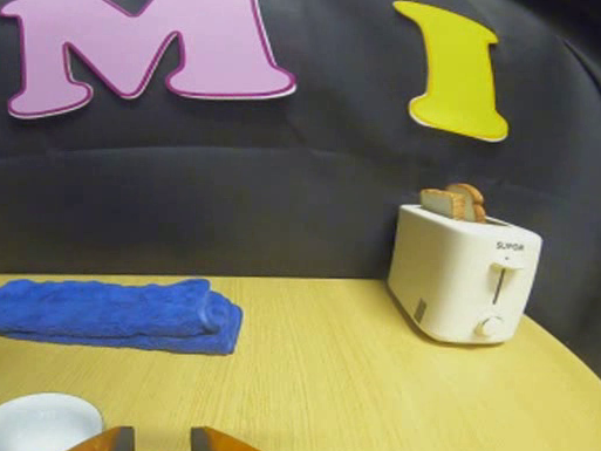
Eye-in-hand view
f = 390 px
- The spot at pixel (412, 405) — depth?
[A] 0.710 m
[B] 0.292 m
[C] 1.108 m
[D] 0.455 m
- B
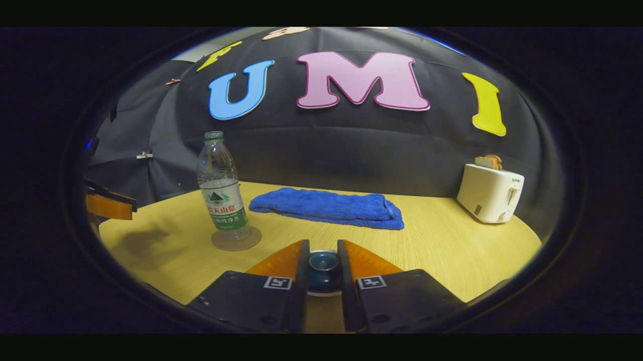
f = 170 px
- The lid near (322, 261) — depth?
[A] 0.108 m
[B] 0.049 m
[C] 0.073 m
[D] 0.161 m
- A
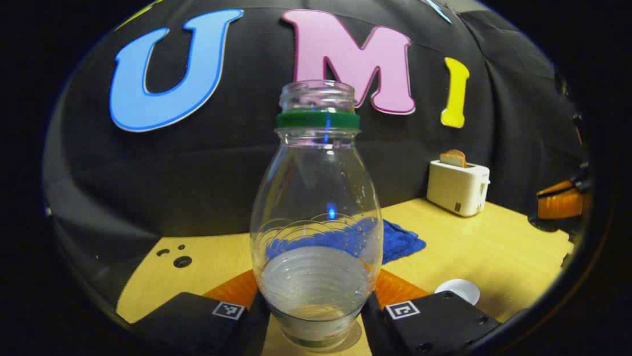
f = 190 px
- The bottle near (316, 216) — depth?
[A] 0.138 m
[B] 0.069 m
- B
